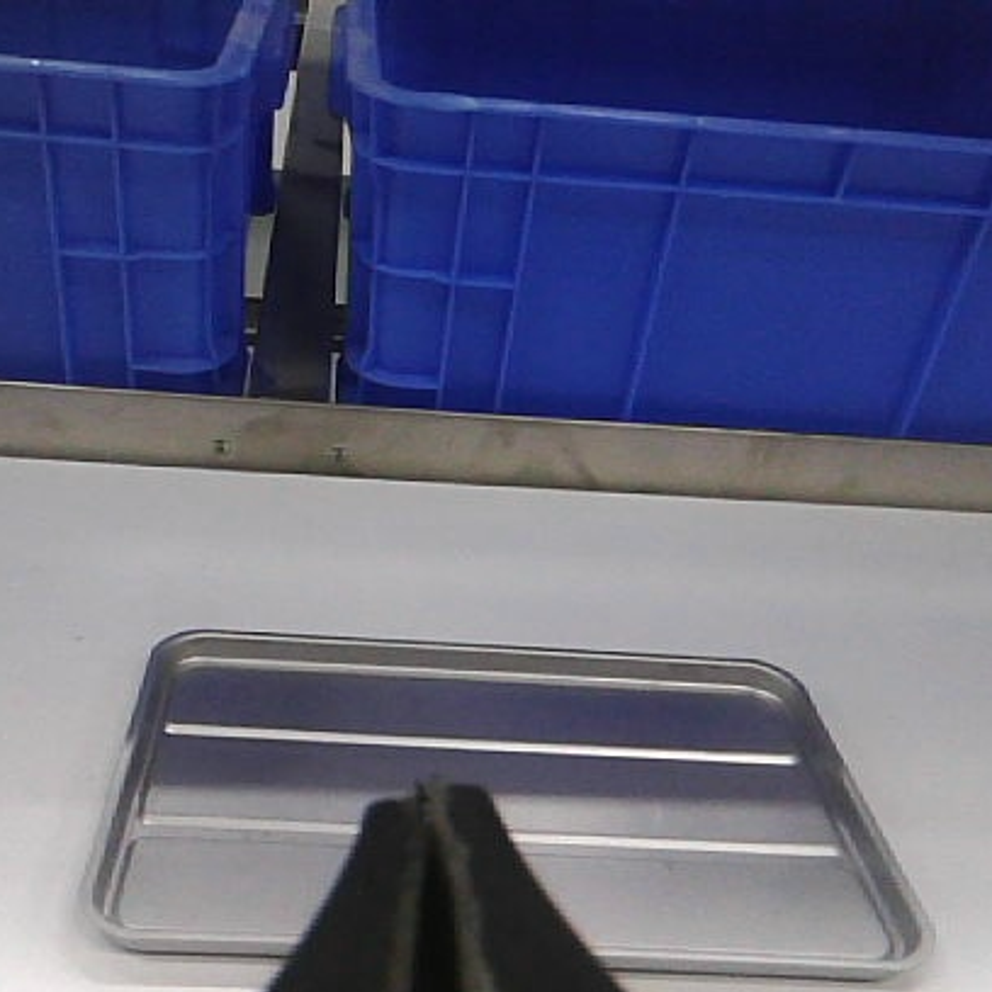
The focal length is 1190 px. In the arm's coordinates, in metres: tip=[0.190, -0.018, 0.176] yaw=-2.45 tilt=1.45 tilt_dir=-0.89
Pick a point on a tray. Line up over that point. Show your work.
Tray: at (677, 801)
Spot straight below the gripper: below the image
Offset right in the image ≈ 0.091 m
Offset up in the image ≈ 0.221 m
Image right, in the arm's axes = (cos(yaw), sin(yaw)) = (cos(-2.45), sin(-2.45)) = (-0.770, -0.638)
Image up, in the arm's axes = (-sin(yaw), cos(yaw)) = (0.638, -0.770)
Move = offset right × image right + offset up × image up = 0.091 × (-0.770, -0.638) + 0.221 × (0.638, -0.770) = (0.071, -0.228) m
Target = tip + move = (0.190, -0.018) + (0.071, -0.228) = (0.261, -0.246) m
Distance to move = √(0.071² + (-0.228)²) = 0.239 m
Lined up already (within 0.02 m)? 0.239 ≥ 0.02, so no
